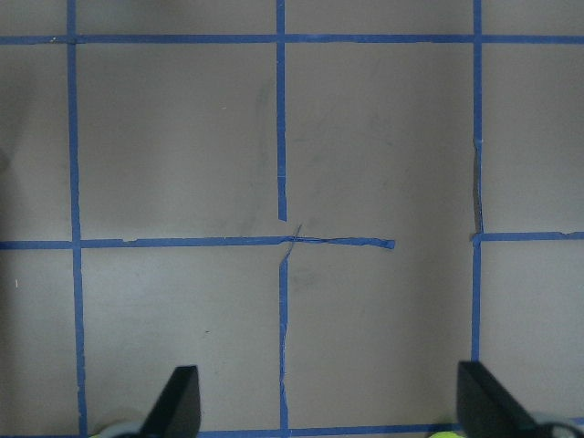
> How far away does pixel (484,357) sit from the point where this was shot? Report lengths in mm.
528 millimeters
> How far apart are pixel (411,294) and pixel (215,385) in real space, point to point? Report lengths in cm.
26.4 centimeters
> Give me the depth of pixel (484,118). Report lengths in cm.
51.0 centimeters
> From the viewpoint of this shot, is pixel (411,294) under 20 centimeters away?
no
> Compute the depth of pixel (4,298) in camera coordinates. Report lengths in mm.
500 millimeters
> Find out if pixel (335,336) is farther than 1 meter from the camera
no
